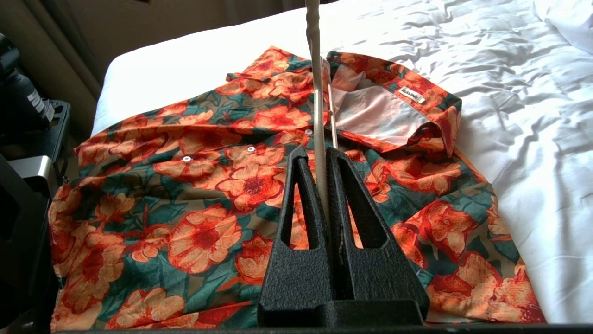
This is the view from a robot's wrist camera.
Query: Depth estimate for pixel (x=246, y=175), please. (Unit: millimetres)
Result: 465 mm
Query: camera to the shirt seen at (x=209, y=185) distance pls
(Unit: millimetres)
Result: 455 mm
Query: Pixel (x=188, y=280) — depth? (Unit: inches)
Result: 13 in
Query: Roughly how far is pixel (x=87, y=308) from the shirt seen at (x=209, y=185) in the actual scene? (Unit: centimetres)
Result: 21 cm
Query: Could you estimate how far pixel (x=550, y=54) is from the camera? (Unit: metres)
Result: 0.62 m
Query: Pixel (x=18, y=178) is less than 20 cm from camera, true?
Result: Nope
